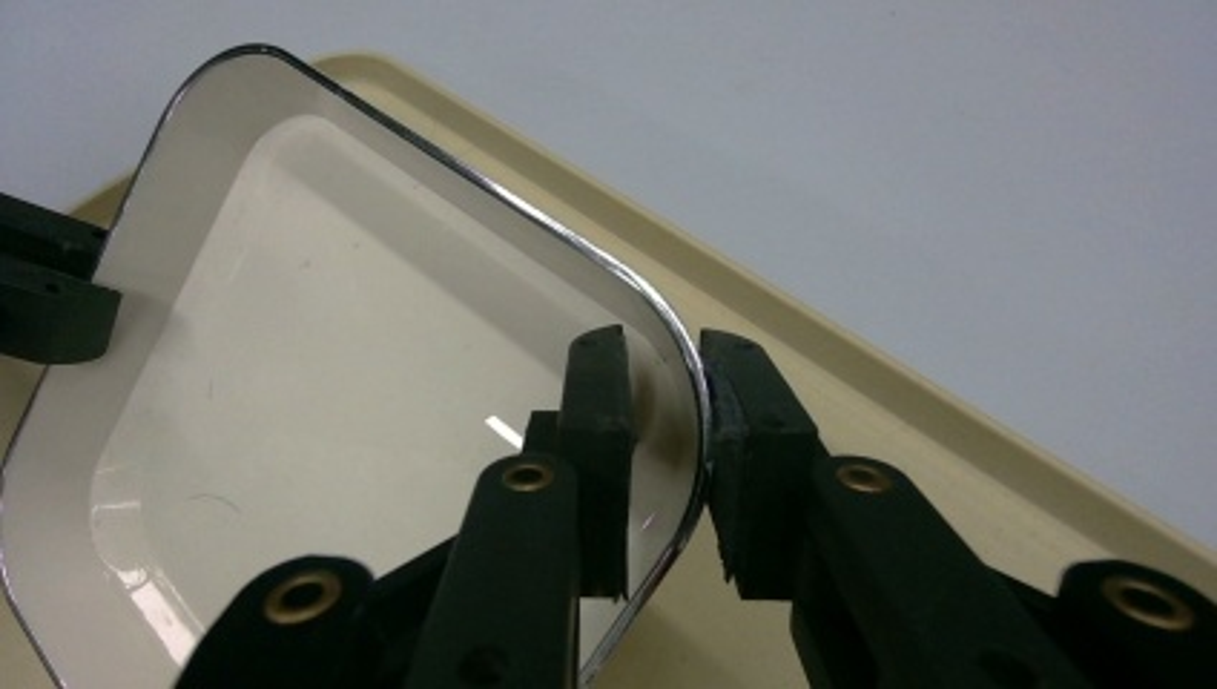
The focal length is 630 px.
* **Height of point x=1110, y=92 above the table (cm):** 0.0
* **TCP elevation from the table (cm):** 6.4
